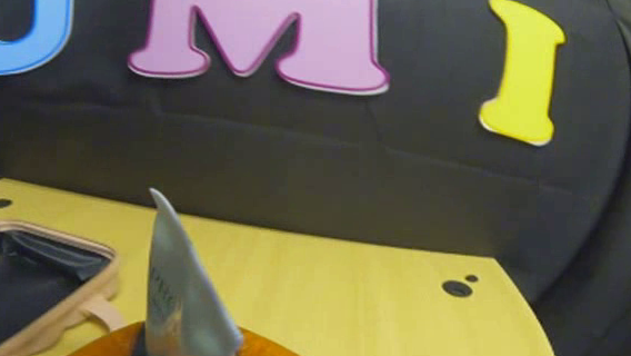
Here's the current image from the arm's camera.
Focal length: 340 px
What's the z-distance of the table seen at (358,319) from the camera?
approximately 16 in
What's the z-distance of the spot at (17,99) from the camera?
approximately 16 in
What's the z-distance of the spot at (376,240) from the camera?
approximately 25 in
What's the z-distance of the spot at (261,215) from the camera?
approximately 23 in
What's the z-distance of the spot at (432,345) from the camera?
approximately 15 in
